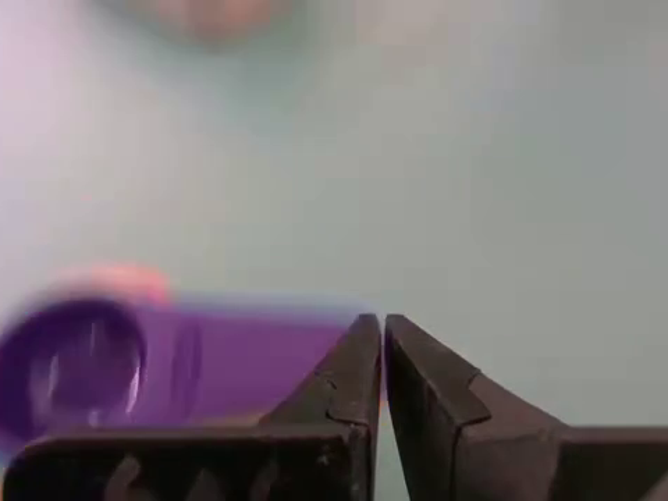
**Question:** Range to the spot at pixel (444, 411)? (in centimeters)
**Answer:** ~6.2 centimeters

**Question:** The spot at pixel (130, 240) closer than the spot at pixel (17, 373)?
**Answer:** no

**Question:** Depth estimate for the spot at pixel (540, 208), please. (in centimeters)
**Answer:** ~24.5 centimeters

